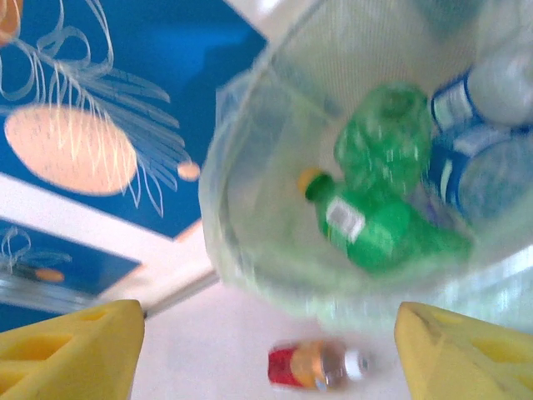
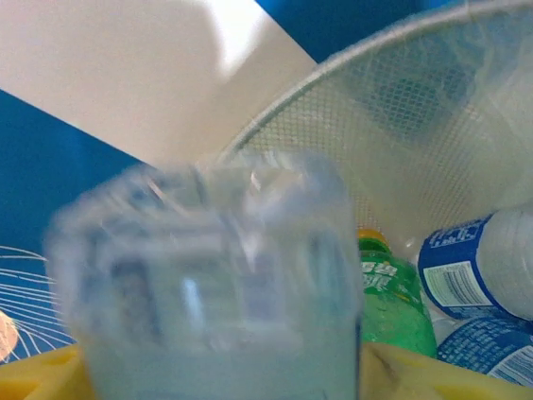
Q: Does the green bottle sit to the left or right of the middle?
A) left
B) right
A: B)
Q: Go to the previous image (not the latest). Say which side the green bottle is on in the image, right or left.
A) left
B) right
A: B)
